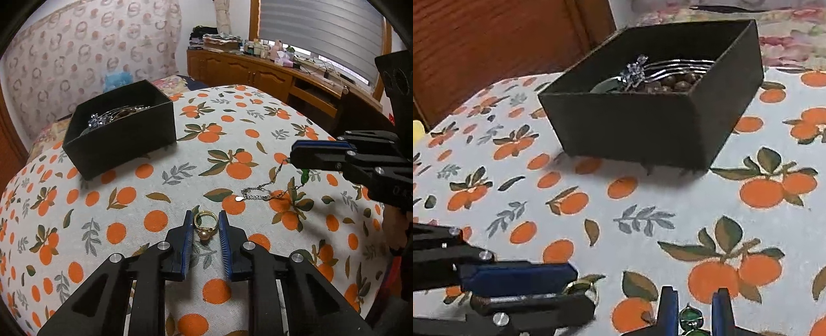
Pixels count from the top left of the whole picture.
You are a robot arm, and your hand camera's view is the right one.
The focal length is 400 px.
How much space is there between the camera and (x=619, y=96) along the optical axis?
245 mm

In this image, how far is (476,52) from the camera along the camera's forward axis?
108.9 cm

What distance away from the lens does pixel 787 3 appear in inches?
73.45

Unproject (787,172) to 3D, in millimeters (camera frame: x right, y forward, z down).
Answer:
(99, 222, 2)

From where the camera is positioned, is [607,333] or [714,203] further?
[714,203]

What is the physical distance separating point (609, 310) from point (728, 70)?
0.556ft

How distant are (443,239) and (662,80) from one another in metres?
0.20

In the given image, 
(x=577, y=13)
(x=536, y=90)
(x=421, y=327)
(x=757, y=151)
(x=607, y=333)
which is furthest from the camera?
(x=577, y=13)

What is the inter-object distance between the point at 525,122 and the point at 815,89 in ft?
0.92

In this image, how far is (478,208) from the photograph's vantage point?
12.11 inches

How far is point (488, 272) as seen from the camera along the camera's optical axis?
181mm

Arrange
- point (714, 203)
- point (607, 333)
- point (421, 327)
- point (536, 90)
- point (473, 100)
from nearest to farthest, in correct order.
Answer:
1. point (421, 327)
2. point (607, 333)
3. point (714, 203)
4. point (536, 90)
5. point (473, 100)

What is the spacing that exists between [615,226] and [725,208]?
66 mm

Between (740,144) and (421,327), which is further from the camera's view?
(740,144)

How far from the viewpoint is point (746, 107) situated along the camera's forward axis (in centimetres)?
28.8

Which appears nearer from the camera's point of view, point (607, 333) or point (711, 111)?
point (607, 333)

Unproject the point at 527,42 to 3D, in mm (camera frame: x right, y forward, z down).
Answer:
(-312, 1253, -414)

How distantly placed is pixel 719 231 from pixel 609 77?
0.19 metres

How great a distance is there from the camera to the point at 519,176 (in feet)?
1.06

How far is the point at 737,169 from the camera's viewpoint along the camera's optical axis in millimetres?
240

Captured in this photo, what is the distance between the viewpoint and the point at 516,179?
32.2cm

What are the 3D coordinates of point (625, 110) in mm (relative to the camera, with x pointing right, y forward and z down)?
(3, 251, -36)

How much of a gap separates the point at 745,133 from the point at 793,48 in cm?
92.6
